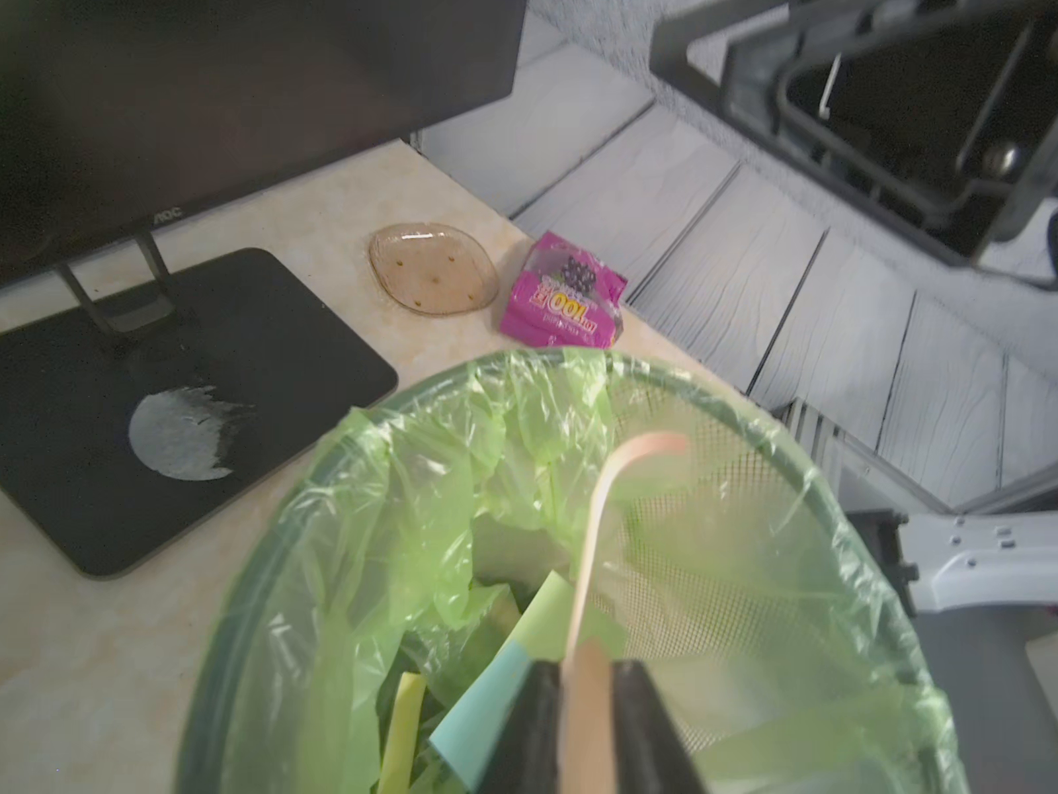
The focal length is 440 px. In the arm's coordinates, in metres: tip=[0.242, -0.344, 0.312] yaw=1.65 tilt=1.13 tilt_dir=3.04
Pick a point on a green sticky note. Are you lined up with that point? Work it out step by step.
Green sticky note: at (538, 632)
Where the gripper would land if it went straight down: (424, 727)
Offset right in the image ≈ 0.065 m
Offset up in the image ≈ 0.052 m
Image right, in the arm's axes = (cos(yaw), sin(yaw)) = (cos(1.65), sin(1.65)) = (-0.079, 0.997)
Image up, in the arm's axes = (-sin(yaw), cos(yaw)) = (-0.997, -0.079)
Move = offset right × image right + offset up × image up = 0.065 × (-0.079, 0.997) + 0.052 × (-0.997, -0.079) = (-0.057, 0.061) m
New position = tip + move = (0.242, -0.344) + (-0.057, 0.061) = (0.185, -0.283) m
Length of the move = √((-0.057)² + 0.061²) = 0.083 m
Lined up (within 0.02 m)? 0.083 ≥ 0.02, so no
